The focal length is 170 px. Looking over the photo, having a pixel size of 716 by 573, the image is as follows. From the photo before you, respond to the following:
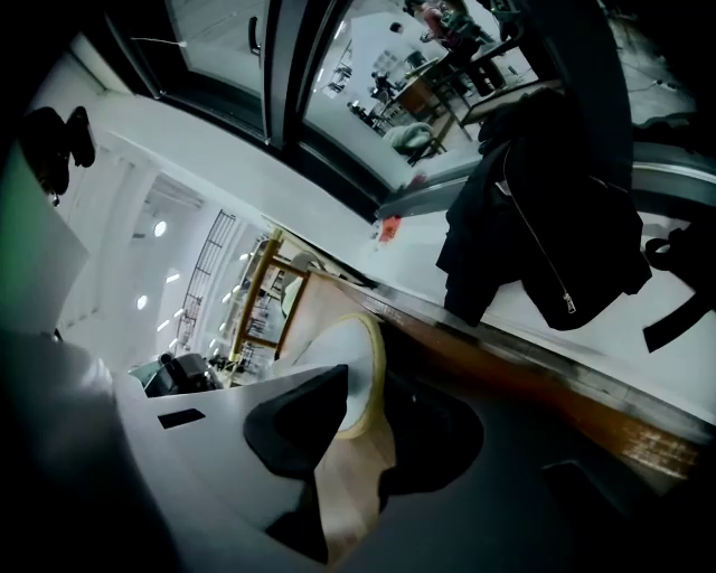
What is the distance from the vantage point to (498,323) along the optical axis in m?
0.286

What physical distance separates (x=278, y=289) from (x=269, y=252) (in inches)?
69.09

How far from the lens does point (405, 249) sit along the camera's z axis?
640mm

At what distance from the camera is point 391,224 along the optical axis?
0.784 meters

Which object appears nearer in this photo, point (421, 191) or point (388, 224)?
point (421, 191)

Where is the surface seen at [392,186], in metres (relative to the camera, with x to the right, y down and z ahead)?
(0.154, -0.574, 0.882)

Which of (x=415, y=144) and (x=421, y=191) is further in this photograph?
(x=415, y=144)

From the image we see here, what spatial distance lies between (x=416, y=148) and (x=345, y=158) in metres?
0.578

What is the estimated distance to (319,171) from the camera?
712 millimetres

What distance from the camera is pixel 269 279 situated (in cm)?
185.8

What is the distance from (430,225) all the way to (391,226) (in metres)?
0.240

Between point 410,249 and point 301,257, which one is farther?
point 301,257

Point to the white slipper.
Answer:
[326, 344]

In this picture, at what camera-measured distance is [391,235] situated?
2.480 feet

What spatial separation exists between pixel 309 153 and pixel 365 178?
30.8 centimetres

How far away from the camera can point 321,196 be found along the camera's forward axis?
75.4 cm

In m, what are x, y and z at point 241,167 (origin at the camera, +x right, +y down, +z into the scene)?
(-0.553, -0.532, 0.563)

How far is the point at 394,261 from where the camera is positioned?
2.174ft
